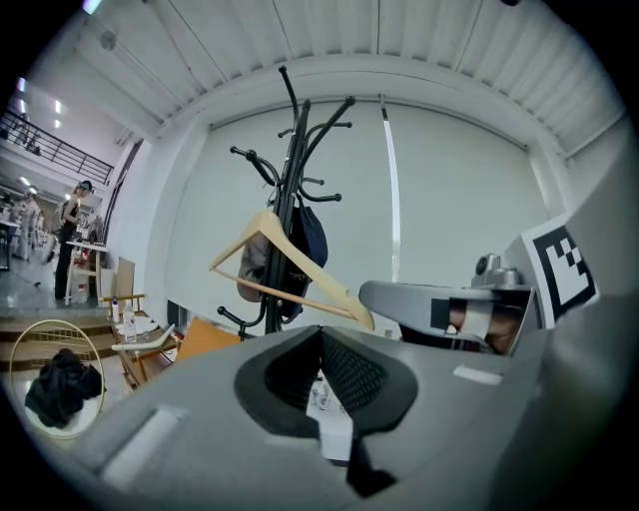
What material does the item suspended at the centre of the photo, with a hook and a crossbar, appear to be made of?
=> Apparently wood
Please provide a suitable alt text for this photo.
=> A wide-angle view of a black coat stand and a wooden hanger in a bright indoor space.
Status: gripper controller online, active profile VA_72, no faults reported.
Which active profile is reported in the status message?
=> VA_72
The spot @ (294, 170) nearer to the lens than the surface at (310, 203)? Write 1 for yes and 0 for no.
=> 1
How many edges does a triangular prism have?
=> Nine edges
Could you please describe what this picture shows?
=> The picture shows a fisheye view of an indoor space in which a pale wooden hanger appears in front of a black coat stand, with chairs, a basket holding dark fabric and a standing person to the left, and part of a grey device in the foreground.
